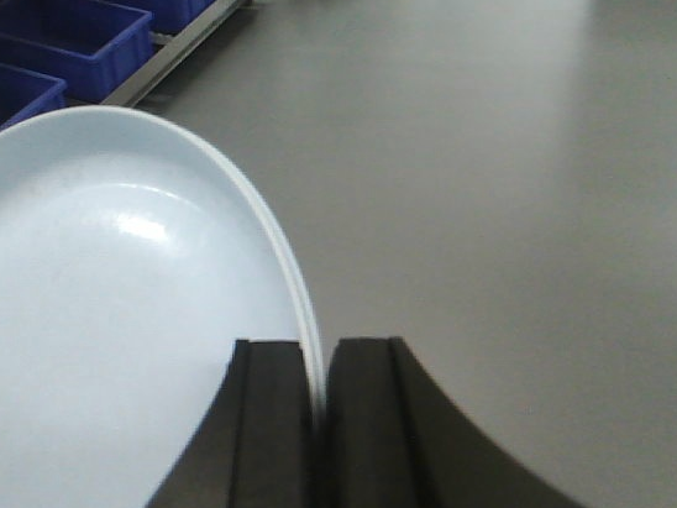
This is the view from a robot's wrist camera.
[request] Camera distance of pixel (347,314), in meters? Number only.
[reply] 1.442
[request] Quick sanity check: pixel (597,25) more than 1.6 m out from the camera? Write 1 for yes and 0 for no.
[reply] 1
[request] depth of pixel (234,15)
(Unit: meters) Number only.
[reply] 2.826
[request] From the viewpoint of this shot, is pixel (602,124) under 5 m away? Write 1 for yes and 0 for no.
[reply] 1
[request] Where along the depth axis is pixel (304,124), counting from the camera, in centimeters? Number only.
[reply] 206.2
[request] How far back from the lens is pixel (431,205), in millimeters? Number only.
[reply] 1690
